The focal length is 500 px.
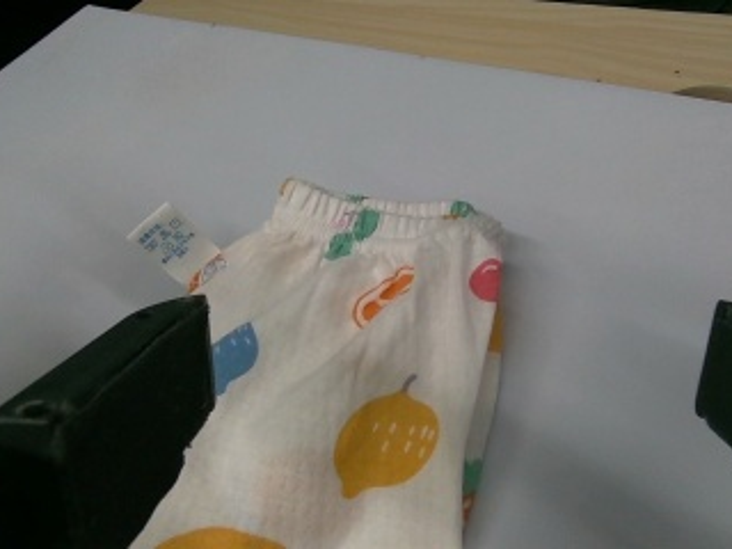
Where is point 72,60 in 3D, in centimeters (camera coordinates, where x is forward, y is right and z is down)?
(44.2, -25.0, -18.3)

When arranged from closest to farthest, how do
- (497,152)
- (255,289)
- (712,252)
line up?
(712,252), (255,289), (497,152)

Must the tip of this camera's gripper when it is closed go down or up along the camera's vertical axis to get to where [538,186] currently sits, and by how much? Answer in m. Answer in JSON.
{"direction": "up", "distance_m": 0.045}

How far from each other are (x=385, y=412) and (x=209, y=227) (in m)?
0.146

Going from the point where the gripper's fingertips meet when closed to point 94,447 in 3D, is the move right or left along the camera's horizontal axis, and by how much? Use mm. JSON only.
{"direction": "left", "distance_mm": 48}

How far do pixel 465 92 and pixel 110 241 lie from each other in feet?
0.658

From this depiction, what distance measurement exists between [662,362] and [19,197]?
37.3 cm

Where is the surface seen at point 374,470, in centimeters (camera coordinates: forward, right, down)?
(15.2, 0.3, 6.0)

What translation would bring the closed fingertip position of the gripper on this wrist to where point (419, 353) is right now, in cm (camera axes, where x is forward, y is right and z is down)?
(4.7, 0.0, 1.7)

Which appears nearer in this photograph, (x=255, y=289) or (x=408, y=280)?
(x=408, y=280)

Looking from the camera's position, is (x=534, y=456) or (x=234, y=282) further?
(x=234, y=282)

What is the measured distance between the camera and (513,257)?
0.185 metres

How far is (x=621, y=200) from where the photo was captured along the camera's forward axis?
18.4cm

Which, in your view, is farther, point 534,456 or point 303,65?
point 303,65

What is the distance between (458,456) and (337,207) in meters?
0.105

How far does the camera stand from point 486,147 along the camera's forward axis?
0.223 m

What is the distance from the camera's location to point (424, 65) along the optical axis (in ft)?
0.907

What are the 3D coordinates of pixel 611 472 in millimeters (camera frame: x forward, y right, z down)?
(134, 69, 56)

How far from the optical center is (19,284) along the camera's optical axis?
0.275m

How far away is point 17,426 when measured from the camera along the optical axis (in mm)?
54

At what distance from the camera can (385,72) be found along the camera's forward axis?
0.935ft

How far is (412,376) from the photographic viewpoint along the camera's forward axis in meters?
0.157

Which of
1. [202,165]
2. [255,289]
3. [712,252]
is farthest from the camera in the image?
[202,165]

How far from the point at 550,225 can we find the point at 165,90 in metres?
0.292

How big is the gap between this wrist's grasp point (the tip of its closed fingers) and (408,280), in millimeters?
60

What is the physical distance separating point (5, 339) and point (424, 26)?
30.9cm

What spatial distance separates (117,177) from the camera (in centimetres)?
31.1
